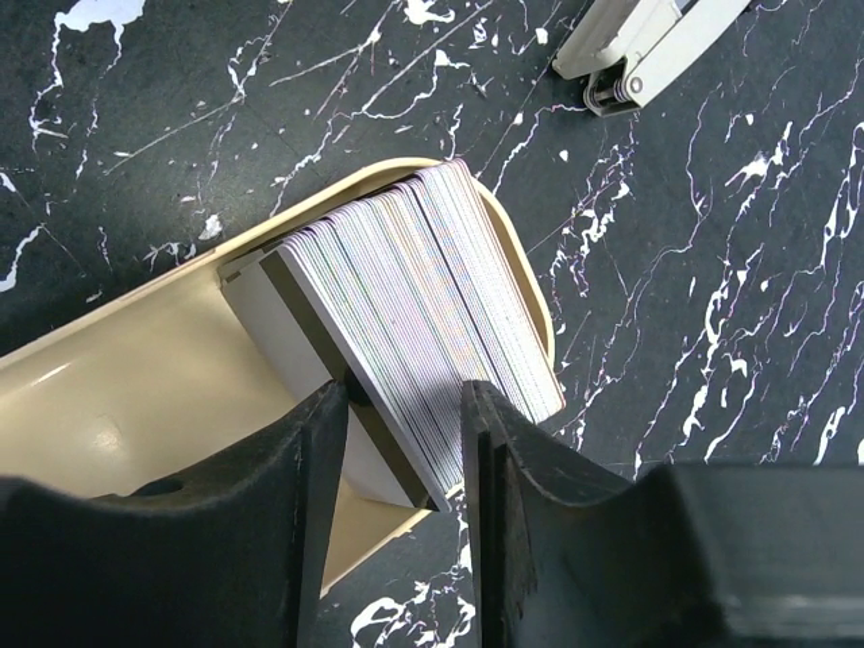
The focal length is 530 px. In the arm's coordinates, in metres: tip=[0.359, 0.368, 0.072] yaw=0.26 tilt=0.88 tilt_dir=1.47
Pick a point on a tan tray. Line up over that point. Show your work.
Tan tray: pixel (154, 381)
Where the gripper would land: (404, 388)
Gap right in the image ~ -0.066 m
Gap up in the image ~ -0.001 m
Image right, in the arm's axes = (cos(yaw), sin(yaw)) = (cos(0.26), sin(0.26)) = (0.966, 0.257)
Image up, in the arm's axes = (-sin(yaw), cos(yaw)) = (-0.257, 0.966)
Move = gap right * image right + gap up * image up = -0.066 * (0.966, 0.257) + (-0.001) * (-0.257, 0.966) = (-0.063, -0.018) m
Goal = tip + move = (0.359, 0.368) + (-0.063, -0.018) = (0.296, 0.350) m
Distance to move = sqrt((-0.063)**2 + (-0.018)**2) = 0.066 m
Lined up already (within 0.02 m)? 0.066 >= 0.02, so no
